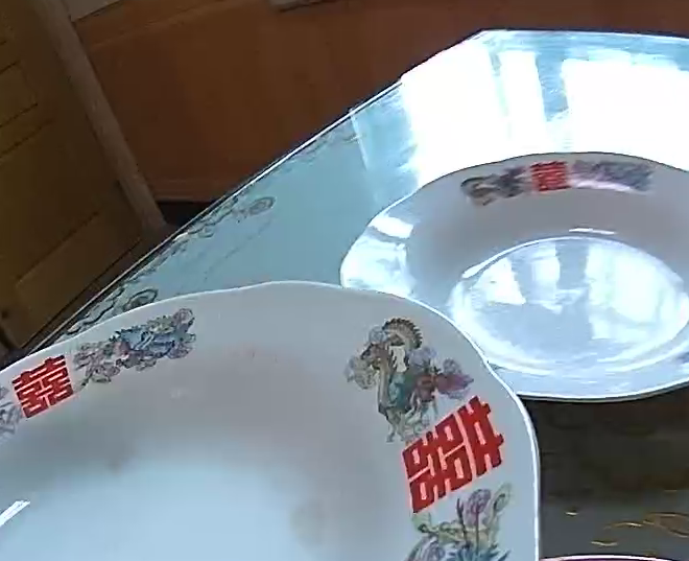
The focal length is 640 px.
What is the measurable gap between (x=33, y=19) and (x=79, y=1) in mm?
211

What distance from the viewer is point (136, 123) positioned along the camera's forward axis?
2502 mm

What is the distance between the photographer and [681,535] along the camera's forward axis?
0.18 meters

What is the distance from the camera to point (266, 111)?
204.1 cm

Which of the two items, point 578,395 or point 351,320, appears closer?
point 351,320

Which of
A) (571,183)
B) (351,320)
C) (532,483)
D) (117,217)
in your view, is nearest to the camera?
(532,483)

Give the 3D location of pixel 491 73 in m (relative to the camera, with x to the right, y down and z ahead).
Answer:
(0.155, -0.224, 0.648)

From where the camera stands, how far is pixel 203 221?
1.651 feet

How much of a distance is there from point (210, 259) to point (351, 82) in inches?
57.21

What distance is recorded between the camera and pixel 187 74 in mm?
2158

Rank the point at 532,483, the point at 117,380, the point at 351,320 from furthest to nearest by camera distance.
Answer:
the point at 117,380 > the point at 351,320 > the point at 532,483

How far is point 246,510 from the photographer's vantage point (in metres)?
0.15

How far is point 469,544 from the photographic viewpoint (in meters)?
0.10

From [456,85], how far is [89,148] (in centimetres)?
228.4

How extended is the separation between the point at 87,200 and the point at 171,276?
237.3cm

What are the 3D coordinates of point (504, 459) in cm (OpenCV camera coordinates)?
(2.7, 2.9, 10.3)

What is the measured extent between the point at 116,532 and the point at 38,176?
254.8cm

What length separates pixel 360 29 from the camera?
1656 millimetres

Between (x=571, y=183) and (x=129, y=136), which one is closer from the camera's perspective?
(x=571, y=183)

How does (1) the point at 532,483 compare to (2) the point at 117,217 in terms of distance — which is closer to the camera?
(1) the point at 532,483

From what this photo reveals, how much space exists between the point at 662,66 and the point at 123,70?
7.212 feet

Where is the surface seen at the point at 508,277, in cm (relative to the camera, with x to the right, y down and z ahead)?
(8.2, -0.4, 31.4)

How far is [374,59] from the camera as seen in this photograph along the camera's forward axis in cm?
168.7
